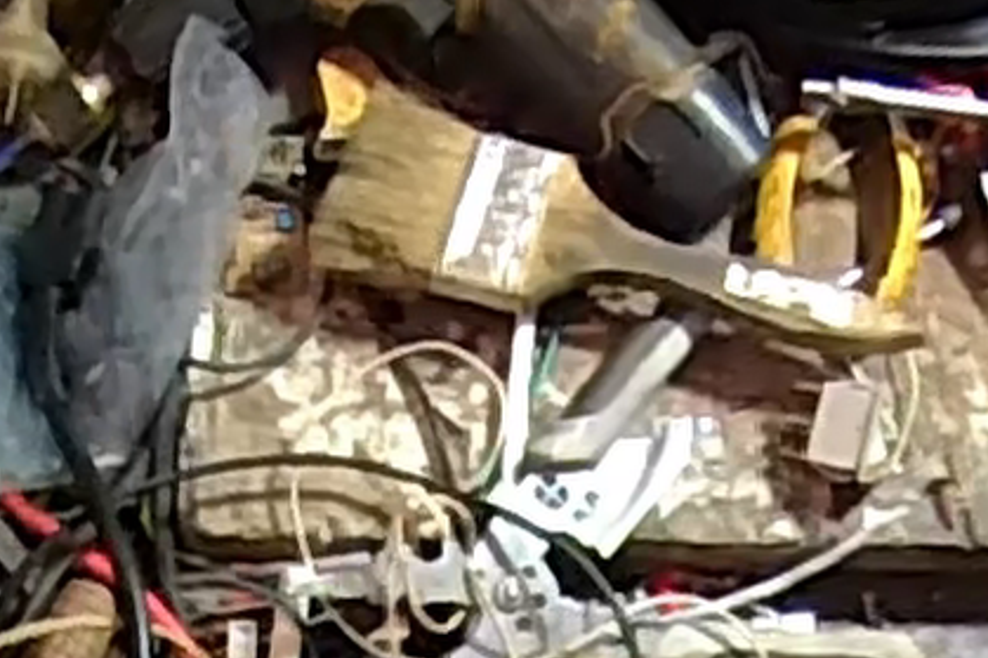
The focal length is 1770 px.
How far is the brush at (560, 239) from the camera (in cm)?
60.2
